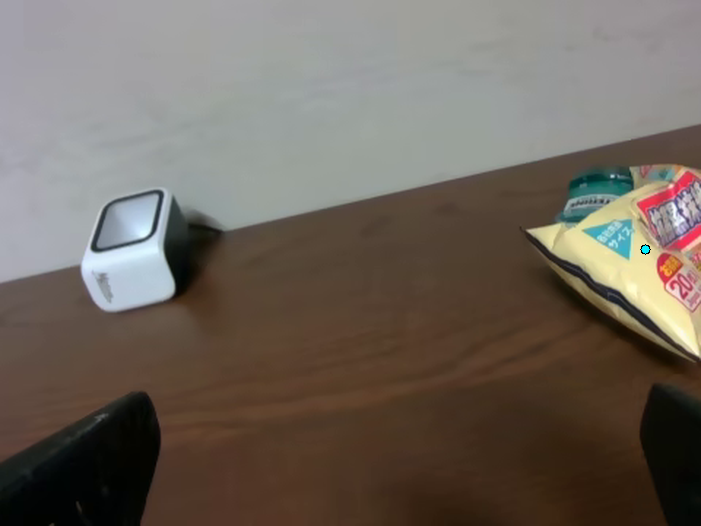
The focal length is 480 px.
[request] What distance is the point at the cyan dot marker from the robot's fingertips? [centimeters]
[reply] 24.0
